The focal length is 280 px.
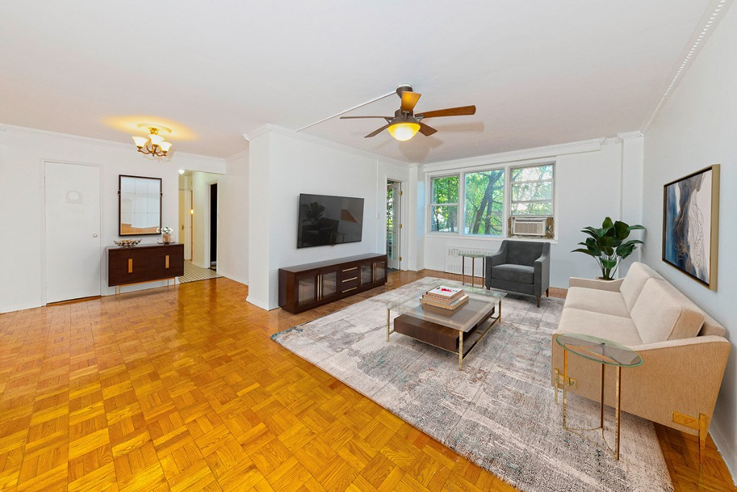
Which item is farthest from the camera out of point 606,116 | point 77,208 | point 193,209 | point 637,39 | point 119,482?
point 193,209

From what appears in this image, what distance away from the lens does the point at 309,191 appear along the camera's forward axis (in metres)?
4.48

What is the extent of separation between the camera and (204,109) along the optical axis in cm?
329

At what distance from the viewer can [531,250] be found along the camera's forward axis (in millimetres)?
4766

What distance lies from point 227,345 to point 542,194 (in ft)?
18.6

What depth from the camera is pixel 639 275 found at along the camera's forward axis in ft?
9.34

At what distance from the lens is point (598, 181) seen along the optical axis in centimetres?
465

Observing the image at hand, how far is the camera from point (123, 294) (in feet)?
15.5

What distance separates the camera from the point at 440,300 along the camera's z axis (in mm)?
2818

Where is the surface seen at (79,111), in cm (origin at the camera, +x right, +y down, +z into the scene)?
(-341, -159, 333)

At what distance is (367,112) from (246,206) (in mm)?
3077

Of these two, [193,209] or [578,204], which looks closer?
[578,204]

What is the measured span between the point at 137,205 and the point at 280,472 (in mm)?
5375

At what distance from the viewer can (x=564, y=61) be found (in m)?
2.35

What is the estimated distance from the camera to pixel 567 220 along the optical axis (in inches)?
196

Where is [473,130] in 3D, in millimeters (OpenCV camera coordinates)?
(1515, -1676, 4074)

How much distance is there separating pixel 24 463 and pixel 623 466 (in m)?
3.19

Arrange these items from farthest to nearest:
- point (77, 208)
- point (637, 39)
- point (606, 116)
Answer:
point (77, 208), point (606, 116), point (637, 39)

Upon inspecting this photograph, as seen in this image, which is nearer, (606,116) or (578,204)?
(606,116)

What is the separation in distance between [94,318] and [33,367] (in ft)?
4.48

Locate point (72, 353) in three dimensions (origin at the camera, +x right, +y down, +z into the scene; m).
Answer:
(-2.84, 1.03, 2.70)

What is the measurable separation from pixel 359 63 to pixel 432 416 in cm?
274

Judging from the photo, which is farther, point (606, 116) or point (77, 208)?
point (77, 208)
